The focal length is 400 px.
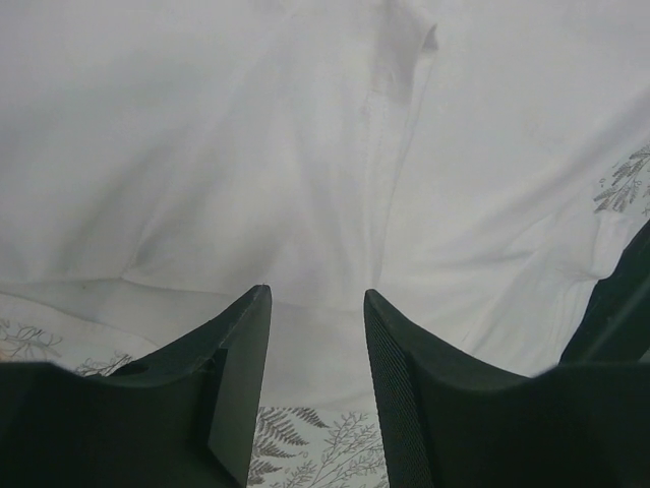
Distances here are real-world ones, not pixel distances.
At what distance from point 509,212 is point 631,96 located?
0.348 ft

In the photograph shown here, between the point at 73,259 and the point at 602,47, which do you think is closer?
the point at 73,259

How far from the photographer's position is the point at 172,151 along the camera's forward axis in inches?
6.98

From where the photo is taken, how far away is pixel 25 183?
0.533 ft

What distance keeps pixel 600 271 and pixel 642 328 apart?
3.94 inches

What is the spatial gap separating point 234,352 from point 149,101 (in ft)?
0.42

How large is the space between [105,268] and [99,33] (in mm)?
101

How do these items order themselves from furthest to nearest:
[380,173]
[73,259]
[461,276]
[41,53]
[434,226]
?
[461,276]
[434,226]
[380,173]
[73,259]
[41,53]

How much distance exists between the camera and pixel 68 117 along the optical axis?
15.9 centimetres

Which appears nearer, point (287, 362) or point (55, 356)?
point (55, 356)

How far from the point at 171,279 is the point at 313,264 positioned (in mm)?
75

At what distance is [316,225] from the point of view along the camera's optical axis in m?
0.21

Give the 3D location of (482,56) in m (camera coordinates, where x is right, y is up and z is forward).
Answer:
(0.083, 0.099, 0.210)

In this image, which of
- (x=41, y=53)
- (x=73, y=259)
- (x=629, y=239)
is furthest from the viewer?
(x=629, y=239)

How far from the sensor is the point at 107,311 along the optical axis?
193mm

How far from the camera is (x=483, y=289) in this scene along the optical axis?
0.890 feet

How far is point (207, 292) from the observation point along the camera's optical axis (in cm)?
20.6

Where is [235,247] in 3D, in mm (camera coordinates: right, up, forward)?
(-46, -2, 203)

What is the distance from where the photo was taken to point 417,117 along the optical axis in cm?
21.0

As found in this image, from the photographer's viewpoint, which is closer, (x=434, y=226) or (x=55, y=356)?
(x=55, y=356)

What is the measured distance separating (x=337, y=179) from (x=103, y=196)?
0.11 meters

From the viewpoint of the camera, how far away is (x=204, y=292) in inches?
8.10

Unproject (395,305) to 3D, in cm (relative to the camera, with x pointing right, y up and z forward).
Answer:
(4.4, -3.8, 25.0)
